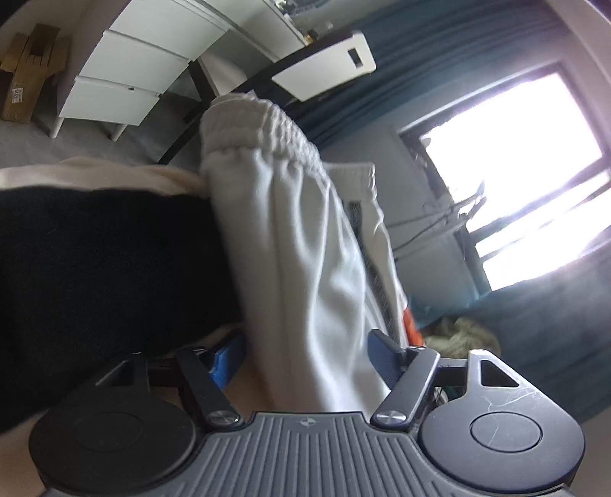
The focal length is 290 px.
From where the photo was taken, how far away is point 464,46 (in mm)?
1066

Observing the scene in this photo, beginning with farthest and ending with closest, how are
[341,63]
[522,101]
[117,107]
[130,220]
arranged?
1. [522,101]
2. [341,63]
3. [117,107]
4. [130,220]

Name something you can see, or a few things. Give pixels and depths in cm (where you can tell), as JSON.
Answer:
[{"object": "striped fleece blanket", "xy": [96, 247], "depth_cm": 9.7}, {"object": "bright window", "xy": [514, 152]}]

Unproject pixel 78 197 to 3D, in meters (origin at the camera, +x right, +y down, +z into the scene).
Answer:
(-0.107, -0.032, 0.097)

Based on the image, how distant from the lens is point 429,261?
1.50 metres

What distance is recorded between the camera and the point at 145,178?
0.15 m

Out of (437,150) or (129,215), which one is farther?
(437,150)

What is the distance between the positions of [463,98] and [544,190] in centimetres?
76.6

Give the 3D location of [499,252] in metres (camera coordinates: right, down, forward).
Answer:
(1.162, -0.082, 1.455)

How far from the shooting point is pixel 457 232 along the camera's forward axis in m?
1.47

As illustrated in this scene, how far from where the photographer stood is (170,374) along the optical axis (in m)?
0.08

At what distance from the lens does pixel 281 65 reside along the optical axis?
30.79 inches

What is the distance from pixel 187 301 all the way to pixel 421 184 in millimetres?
1563

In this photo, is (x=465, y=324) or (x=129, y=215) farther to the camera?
(x=465, y=324)

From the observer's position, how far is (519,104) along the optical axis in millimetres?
1190

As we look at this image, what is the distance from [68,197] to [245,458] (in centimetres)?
12.8

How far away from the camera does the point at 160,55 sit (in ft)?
1.99

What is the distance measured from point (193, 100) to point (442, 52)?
4.821ft
